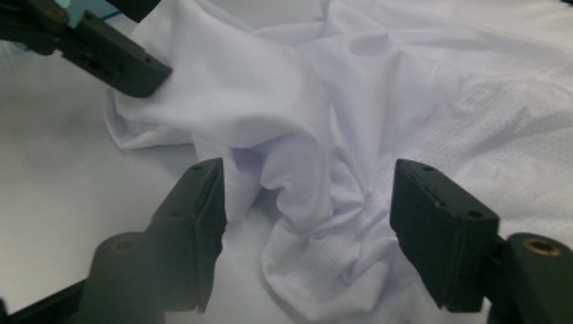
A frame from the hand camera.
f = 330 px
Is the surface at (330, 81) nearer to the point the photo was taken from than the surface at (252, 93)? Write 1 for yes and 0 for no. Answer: 0
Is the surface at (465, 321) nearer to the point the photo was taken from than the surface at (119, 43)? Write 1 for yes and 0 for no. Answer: 1
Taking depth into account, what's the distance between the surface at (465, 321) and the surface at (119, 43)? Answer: 0.171 metres
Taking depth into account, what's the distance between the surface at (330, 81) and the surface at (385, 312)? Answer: 0.101 metres
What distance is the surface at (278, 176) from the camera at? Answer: 0.114 metres
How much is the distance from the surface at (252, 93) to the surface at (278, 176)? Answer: 0.031 metres
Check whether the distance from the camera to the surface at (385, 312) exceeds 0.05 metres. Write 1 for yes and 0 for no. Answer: 1
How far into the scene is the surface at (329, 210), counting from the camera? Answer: 0.117 metres
